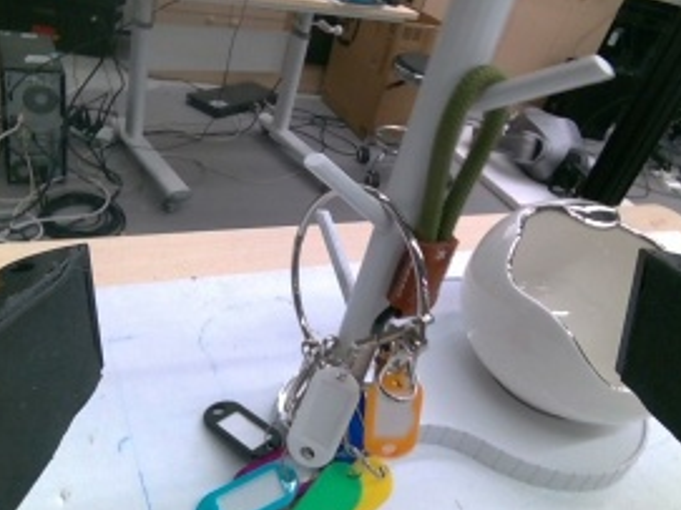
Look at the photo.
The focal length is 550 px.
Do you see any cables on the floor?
Yes, in the background.
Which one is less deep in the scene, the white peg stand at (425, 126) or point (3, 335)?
point (3, 335)
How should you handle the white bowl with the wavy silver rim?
Grip it gently and keep it steady, as it looks breakable.
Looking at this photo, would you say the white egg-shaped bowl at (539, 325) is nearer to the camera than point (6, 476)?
No.
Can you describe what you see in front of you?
A pale stand with pegs holds a metal ring of colourful key tags and a green cord loop, next to a white bowl with an uneven silver rim on a table, with desks, cables and a computer tower in the background.
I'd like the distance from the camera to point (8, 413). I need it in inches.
Depth: 2.5 in.
